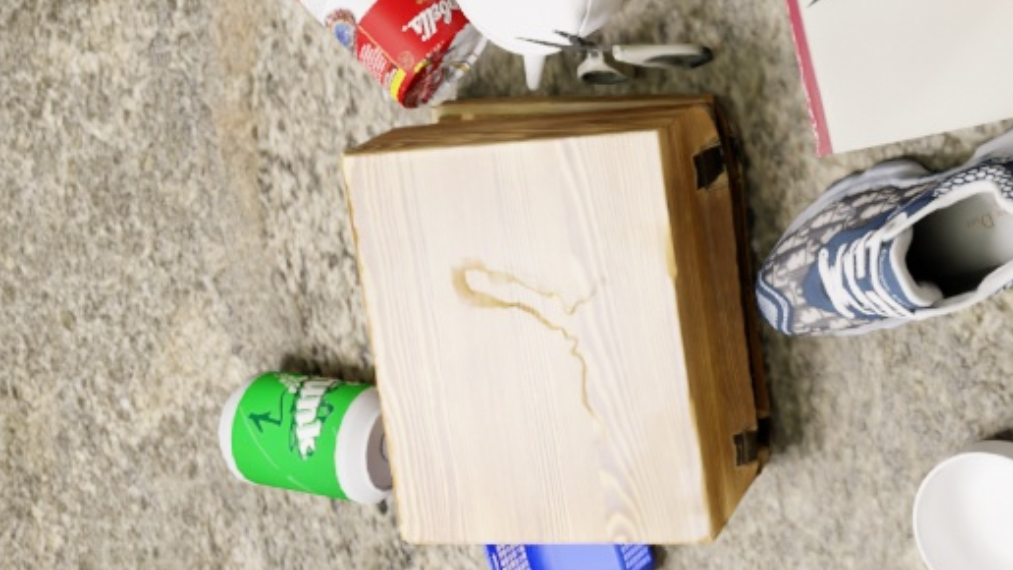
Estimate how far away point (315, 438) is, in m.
1.348
